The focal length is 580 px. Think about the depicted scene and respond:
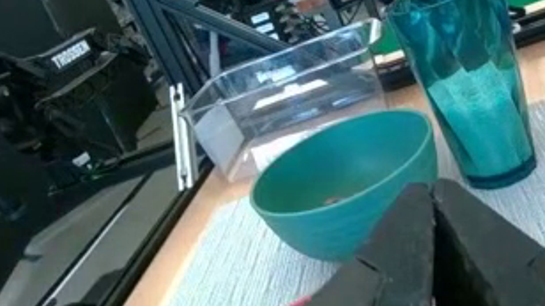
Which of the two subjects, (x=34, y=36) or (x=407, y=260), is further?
(x=34, y=36)

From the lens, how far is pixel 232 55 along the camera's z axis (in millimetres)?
826

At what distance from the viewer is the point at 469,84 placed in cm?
38.8

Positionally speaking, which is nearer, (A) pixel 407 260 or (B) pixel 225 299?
(A) pixel 407 260

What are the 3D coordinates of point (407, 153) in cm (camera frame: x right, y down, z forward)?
(11.1, 0.0, 46.0)

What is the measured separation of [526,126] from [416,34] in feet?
0.390

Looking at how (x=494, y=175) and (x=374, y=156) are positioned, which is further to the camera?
(x=374, y=156)

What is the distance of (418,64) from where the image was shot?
402 millimetres

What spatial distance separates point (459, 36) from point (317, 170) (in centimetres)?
17.6

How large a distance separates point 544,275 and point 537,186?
0.388 m

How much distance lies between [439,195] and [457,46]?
0.308 metres

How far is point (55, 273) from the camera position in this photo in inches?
128.72

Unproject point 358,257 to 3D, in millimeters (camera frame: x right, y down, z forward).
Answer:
(11, 14, 75)

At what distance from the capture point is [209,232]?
0.609 meters

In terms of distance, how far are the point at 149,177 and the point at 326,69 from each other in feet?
1.293

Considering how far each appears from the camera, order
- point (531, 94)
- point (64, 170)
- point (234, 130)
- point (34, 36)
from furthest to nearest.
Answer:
point (34, 36), point (64, 170), point (234, 130), point (531, 94)

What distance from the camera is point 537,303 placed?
0.060 metres

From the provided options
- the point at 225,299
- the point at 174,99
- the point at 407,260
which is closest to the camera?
the point at 407,260

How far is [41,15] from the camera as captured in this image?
385.3cm

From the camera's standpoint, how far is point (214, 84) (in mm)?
781

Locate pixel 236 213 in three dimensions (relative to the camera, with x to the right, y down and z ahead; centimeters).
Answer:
(-3.5, 6.2, 61.9)

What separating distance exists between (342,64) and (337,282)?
57.8 cm

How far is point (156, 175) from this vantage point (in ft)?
3.001
